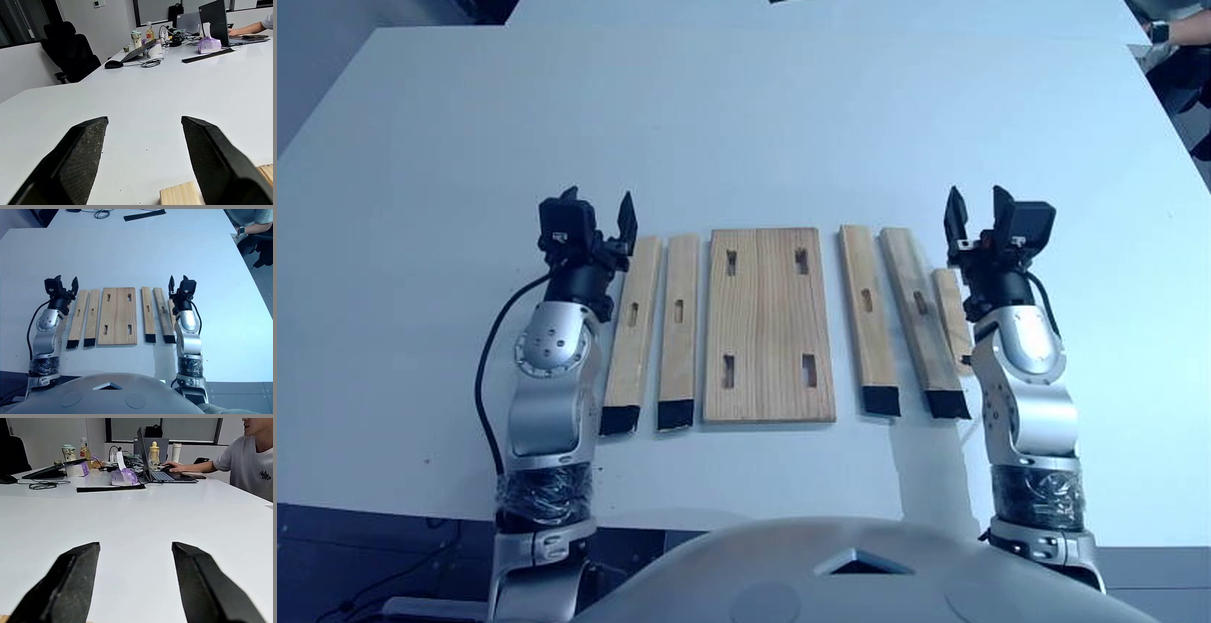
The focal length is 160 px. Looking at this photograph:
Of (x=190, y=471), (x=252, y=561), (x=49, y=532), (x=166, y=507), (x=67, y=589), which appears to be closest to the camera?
(x=67, y=589)

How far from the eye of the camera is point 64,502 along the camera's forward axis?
0.494 metres

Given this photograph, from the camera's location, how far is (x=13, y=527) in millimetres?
342

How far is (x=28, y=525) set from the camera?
13.91 inches

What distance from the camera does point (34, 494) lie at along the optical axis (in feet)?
1.858

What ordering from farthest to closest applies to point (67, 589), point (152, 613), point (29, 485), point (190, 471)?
point (190, 471)
point (29, 485)
point (152, 613)
point (67, 589)

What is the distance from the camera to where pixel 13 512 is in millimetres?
418

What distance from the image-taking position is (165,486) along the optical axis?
71.1 centimetres

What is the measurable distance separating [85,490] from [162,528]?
387 mm

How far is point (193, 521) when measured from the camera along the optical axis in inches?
14.87

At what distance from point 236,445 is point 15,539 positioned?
108.6 cm

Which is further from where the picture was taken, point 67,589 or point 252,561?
point 252,561

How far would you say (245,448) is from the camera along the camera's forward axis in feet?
2.852

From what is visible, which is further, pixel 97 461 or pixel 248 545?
pixel 97 461

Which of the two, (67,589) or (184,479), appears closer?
(67,589)

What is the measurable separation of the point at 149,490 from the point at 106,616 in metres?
0.526

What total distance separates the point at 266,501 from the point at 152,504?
40.1cm

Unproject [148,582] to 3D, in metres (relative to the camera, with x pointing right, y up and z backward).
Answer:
(0.016, -0.081, -0.203)

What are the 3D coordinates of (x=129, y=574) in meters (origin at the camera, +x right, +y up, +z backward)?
(-0.010, -0.074, -0.217)

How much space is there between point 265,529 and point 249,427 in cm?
69.0

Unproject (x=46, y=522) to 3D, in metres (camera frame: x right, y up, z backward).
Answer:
(-0.199, -0.004, -0.369)

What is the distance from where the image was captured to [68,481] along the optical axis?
30.47 inches

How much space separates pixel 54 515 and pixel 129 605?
323 mm
